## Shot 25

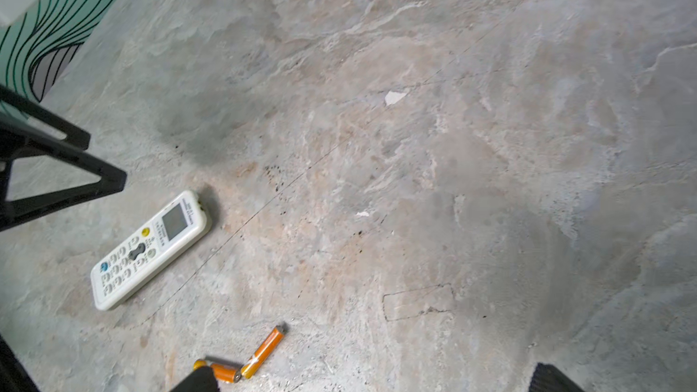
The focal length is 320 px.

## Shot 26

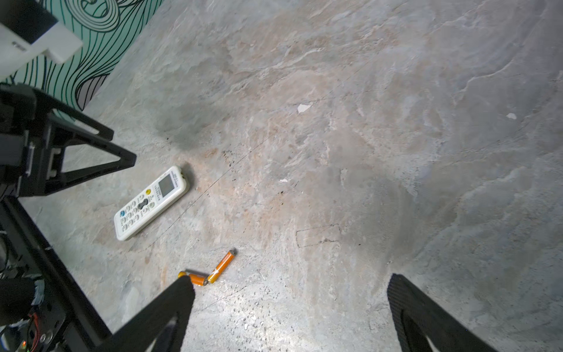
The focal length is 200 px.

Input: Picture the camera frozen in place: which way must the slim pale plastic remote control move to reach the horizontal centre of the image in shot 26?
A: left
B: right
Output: B: right
